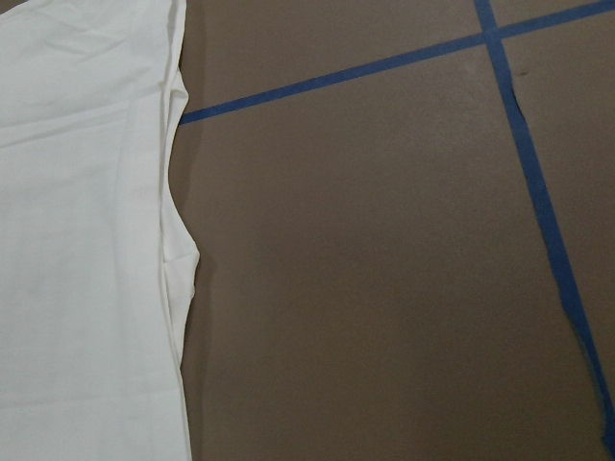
The point at <245, 428> is how far from the camera? (Unit: centimetres) No need to be exact.
=> 26 cm
farther from camera: the point at <504, 360> or the point at <44, 277>?
=> The point at <44, 277>
Okay, the point at <178, 174> versus the point at <225, 336>: which one's closer to the camera?
=> The point at <225, 336>
